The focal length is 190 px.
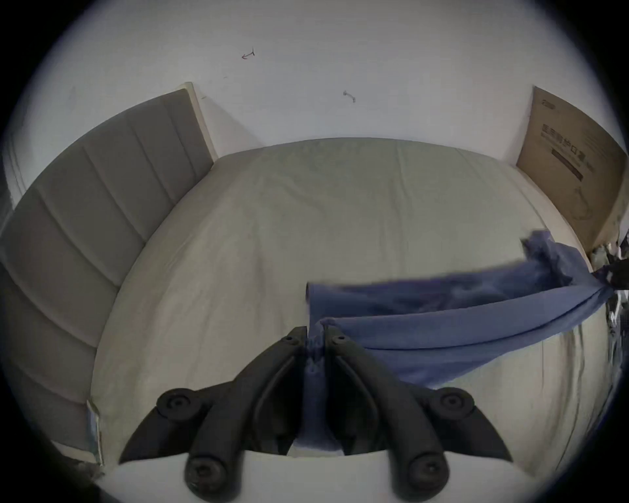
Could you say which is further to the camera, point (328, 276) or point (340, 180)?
point (340, 180)

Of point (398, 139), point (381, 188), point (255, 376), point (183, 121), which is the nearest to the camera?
point (255, 376)

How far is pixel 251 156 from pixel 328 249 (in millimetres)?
539

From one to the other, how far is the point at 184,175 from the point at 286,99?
1.473 ft

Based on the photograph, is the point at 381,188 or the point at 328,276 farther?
the point at 381,188

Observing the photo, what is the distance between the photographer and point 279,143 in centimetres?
65.6

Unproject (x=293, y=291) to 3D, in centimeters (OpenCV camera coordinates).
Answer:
(-2.7, 5.1, 23.6)

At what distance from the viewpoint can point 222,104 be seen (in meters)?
0.517

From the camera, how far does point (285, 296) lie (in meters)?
0.233

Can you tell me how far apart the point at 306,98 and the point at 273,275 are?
637 millimetres

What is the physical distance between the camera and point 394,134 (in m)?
0.585

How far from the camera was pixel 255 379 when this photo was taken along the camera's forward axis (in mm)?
61

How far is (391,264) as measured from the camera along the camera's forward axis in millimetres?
244

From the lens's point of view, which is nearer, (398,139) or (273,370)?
(273,370)

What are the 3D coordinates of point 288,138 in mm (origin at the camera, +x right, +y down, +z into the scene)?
(-102, -448, 642)

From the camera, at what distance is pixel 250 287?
24.7cm

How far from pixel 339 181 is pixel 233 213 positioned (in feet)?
0.800

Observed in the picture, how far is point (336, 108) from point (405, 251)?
0.592m

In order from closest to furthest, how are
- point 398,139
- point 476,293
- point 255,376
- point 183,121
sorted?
point 255,376, point 476,293, point 183,121, point 398,139

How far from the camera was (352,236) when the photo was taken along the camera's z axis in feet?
0.938

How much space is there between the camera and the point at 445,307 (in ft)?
0.605

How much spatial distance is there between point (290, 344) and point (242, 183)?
0.472 m

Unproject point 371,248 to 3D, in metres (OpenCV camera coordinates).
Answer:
(0.083, -0.006, 0.266)
